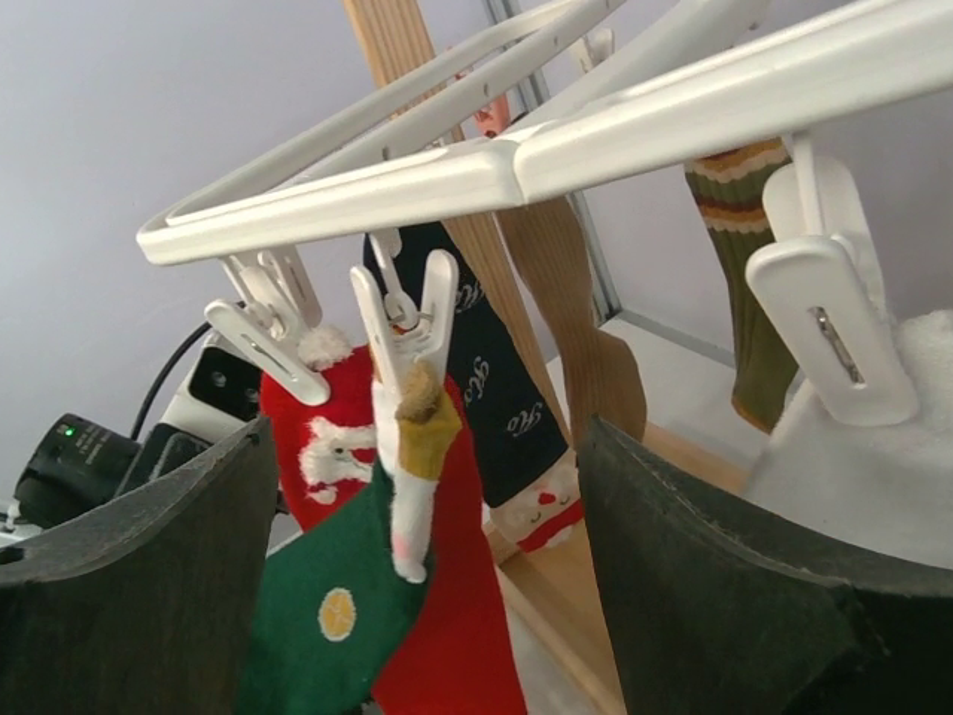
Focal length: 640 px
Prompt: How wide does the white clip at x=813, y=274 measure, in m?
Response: Somewhere near 0.023 meters.

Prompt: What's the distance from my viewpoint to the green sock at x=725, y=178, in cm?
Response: Approximately 42.4 centimeters.

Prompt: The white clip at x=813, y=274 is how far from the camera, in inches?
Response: Estimated at 4.3 inches.

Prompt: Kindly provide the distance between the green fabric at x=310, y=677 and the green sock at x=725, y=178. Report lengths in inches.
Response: I get 15.3 inches.

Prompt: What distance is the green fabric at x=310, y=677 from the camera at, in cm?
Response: The camera is 21.2 centimeters from the green fabric at x=310, y=677.

